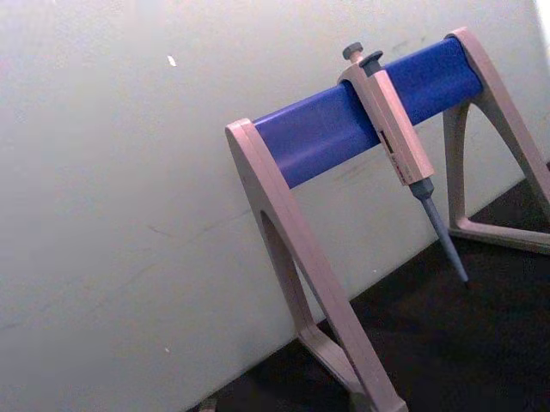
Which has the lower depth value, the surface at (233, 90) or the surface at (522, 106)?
the surface at (233, 90)
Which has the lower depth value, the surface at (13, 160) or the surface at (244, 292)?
the surface at (13, 160)
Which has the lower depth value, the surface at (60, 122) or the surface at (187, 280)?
the surface at (60, 122)
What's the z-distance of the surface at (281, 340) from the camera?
42.1 cm
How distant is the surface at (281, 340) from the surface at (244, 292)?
8.5 cm
